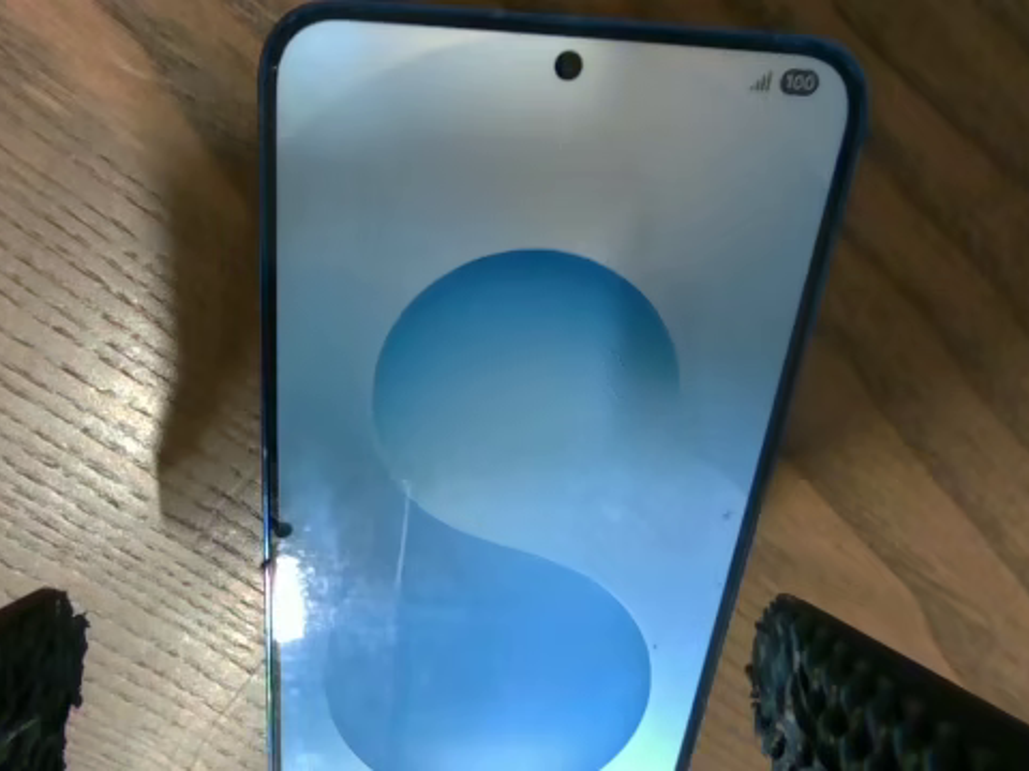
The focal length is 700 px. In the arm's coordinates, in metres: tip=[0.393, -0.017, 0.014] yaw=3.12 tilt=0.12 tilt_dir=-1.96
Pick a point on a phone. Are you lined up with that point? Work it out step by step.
Phone: at (554, 183)
Where the gripper would land: (412, 564)
Gap right in the picture ≈ 0.018 m
Gap up in the picture ≈ 0.059 m
Picture right, in the arm's axes = (cos(yaw), sin(yaw)) = (cos(3.12), sin(3.12)) = (-1.000, 0.022)
Picture up, in the arm's axes = (-sin(yaw), cos(yaw)) = (-0.022, -1.000)
Move = gap right * picture right + gap up * picture up = 0.018 * (-1.000, 0.022) + 0.059 * (-0.022, -1.000) = (-0.019, -0.059) m
Goal = tip + move = (0.393, -0.017) + (-0.019, -0.059) = (0.374, -0.076) m
Length of the move = sqrt((-0.019)^2 + (-0.059)^2) = 0.062 m
Lined up (within 0.02 m)? 0.062 >= 0.02, so no
